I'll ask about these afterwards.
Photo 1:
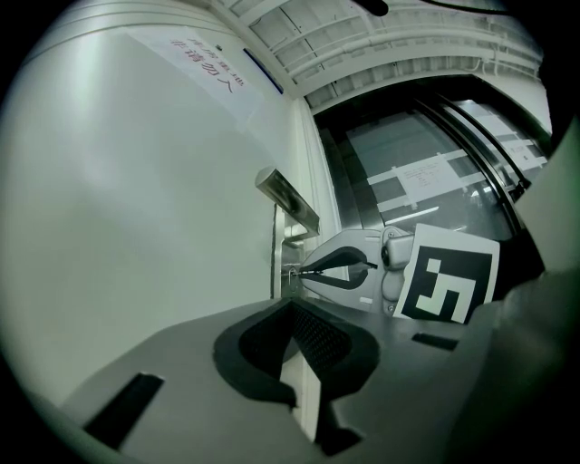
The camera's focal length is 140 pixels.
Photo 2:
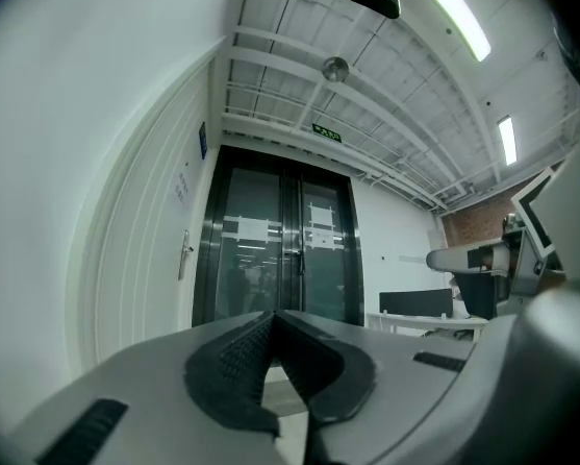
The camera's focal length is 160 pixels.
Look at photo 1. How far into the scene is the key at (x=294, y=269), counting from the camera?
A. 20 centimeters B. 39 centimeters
A
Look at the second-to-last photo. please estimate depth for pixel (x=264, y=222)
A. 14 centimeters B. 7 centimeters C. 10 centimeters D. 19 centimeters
D
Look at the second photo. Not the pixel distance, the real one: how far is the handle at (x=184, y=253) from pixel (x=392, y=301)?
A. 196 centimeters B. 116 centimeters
A
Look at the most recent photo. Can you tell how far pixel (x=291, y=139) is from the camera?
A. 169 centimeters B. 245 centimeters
A
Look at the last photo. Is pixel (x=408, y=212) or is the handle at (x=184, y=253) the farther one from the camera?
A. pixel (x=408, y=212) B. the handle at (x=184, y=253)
A
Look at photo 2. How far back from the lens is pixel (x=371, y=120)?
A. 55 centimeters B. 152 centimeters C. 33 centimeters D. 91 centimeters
B
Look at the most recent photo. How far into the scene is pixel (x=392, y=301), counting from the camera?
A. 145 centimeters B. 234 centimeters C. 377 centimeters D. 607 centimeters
A
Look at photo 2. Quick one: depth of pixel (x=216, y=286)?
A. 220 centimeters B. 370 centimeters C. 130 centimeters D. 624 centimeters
C
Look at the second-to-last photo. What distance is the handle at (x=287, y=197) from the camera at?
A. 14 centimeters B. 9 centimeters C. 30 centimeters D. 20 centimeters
A
